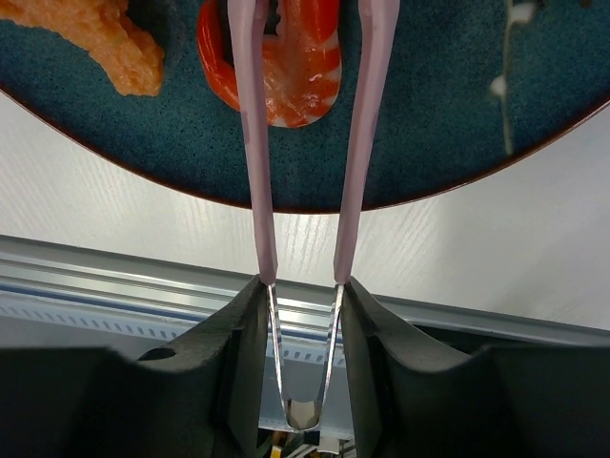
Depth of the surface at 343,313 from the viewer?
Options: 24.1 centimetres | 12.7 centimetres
12.7 centimetres
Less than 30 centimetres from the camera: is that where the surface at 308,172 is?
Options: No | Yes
Yes
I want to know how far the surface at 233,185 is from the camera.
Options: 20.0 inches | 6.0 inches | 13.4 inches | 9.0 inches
6.0 inches
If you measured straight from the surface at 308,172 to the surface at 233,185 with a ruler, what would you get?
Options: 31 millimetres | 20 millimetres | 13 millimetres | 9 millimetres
31 millimetres
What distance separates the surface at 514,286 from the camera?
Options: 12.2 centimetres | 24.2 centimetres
24.2 centimetres
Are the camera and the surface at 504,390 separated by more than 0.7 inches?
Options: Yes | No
Yes
